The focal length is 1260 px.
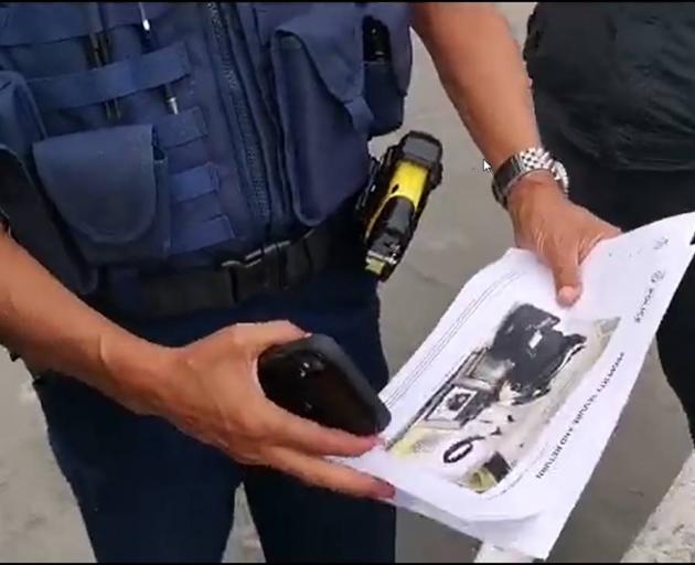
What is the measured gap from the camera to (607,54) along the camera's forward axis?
0.89m

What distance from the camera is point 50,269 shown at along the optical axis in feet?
2.47

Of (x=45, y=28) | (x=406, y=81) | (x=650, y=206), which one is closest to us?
(x=45, y=28)

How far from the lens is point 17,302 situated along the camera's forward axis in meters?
0.71

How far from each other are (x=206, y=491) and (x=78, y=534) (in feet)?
0.94

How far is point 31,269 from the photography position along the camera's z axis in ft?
2.33

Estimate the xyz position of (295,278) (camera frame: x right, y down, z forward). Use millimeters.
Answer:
(-34, -2, 812)

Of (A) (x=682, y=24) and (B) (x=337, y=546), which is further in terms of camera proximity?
(B) (x=337, y=546)

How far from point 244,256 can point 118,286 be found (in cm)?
8

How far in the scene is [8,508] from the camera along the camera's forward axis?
0.91m

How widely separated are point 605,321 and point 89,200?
1.04 feet

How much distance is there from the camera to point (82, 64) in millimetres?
692

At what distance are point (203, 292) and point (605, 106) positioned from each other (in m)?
0.34

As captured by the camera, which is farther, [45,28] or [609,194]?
[609,194]

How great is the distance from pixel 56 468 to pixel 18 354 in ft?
0.69

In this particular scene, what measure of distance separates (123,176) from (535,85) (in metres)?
0.38

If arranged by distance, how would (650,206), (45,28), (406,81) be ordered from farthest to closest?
(650,206) > (406,81) > (45,28)

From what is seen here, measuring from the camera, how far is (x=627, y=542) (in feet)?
4.14

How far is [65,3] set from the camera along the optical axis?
0.63 meters

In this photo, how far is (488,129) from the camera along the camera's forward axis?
2.71 ft

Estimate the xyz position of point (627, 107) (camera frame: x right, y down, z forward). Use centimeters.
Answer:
(20, -13, 90)

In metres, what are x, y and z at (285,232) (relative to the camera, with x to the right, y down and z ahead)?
(-0.04, -0.03, 0.79)
